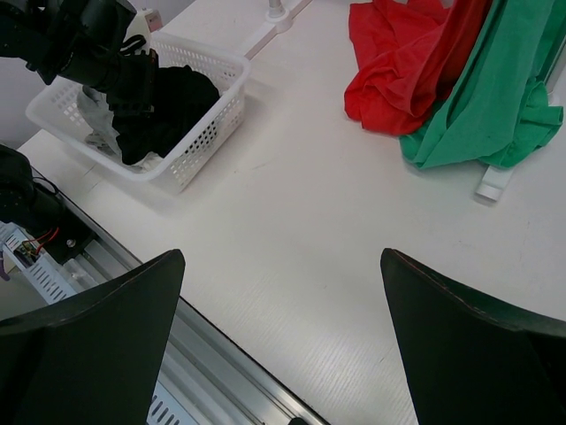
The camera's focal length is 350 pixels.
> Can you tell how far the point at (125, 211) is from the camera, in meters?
Roughly 0.574 m
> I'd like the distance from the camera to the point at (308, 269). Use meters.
Roughly 0.464 m
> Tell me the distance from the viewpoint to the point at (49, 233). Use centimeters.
Roughly 55.6 cm
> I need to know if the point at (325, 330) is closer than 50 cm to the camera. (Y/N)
Y
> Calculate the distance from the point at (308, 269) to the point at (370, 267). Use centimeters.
Roughly 8.1 cm
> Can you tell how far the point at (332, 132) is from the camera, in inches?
Roughly 22.5 in
